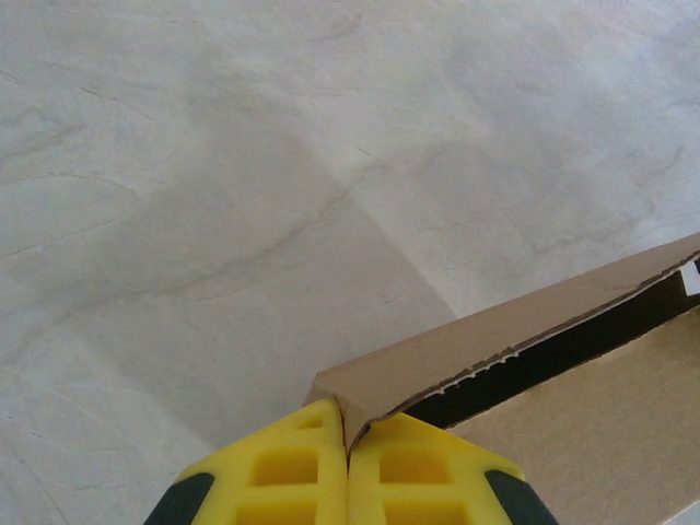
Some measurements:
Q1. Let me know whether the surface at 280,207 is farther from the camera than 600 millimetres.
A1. No.

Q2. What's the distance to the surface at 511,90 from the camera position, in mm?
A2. Approximately 392 millimetres.

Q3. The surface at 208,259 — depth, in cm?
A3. Maybe 26.5 centimetres.

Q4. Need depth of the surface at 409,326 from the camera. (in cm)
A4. I'd estimate 28.8 centimetres.

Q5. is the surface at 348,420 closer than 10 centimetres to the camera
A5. Yes.

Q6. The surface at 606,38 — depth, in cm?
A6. 46.2 centimetres.

